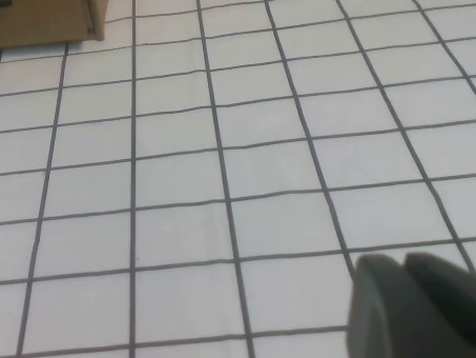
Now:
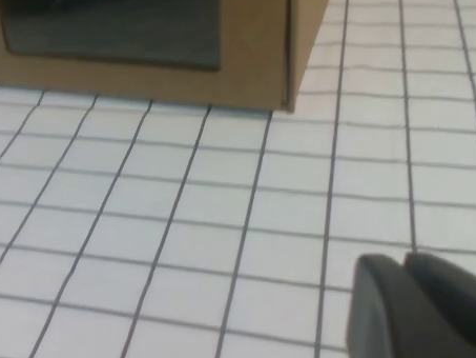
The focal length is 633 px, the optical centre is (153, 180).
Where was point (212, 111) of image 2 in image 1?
[4, 56]
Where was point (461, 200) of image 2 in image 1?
[261, 96]
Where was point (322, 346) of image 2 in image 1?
[137, 268]
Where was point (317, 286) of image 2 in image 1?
[128, 209]
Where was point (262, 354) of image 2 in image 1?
[74, 292]
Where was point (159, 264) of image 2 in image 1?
out of view
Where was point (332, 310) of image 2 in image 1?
[145, 229]
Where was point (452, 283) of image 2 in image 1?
on the gripper
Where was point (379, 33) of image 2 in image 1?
out of view
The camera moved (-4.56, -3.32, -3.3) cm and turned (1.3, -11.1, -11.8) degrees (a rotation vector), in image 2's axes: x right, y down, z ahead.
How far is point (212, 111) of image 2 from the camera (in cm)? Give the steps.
In image 1: (4, 56)
Lens distortion: small
With the camera's turn undone = (4, 56) rotated by (-1.3, 11.1, 11.8) degrees = (155, 59)
Parallax in x = 155 − 212 = -57 px
Pixels from centre = 155 − 153 = 2 px
Depth = (focal length × move right − pixels from centre × move ahead) ÷ parallax = (633 × (-4.56) − 2 × (-3.3)) ÷ (-57) = (-2886.48 − (-6.6)) ÷ (-57) = -2879.88 ÷ (-57) = 50.5 cm
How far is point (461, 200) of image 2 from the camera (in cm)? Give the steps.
In image 1: (261, 96)
Lens distortion: small
With the camera's turn undone = (261, 96) rotated by (-1.3, 11.1, 11.8) degrees = (407, 144)
Parallax in y = 144 − 200 = -56 px
Pixels from centre = 144 − 180 = -36 px
Depth = (focal length × move down − pixels from centre × move ahead) ÷ parallax = (633 × (-3.32) − (-36) × (-3.3)) ÷ (-56) = (-2101.56 − 118.8) ÷ (-56) = -2220.36 ÷ (-56) = 39.6 cm
